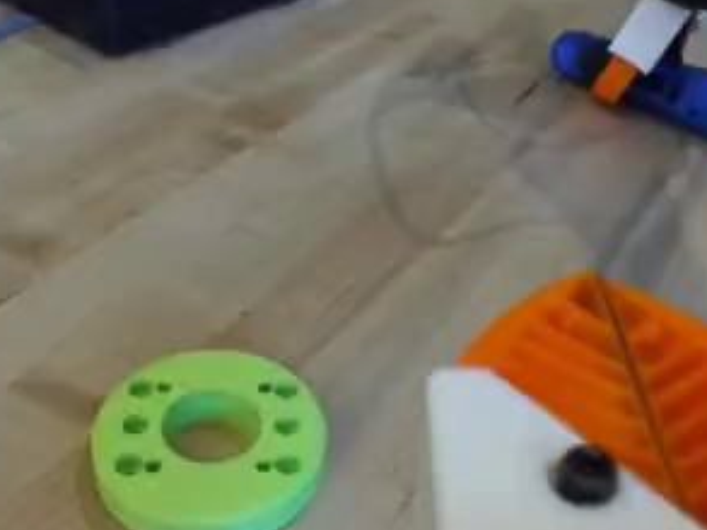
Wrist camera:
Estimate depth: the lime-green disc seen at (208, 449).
13.9 inches

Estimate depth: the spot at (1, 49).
24.4 inches

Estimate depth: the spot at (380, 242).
19.0 inches

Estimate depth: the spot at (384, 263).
18.4 inches

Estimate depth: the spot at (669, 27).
22.6 inches

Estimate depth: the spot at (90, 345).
15.7 inches

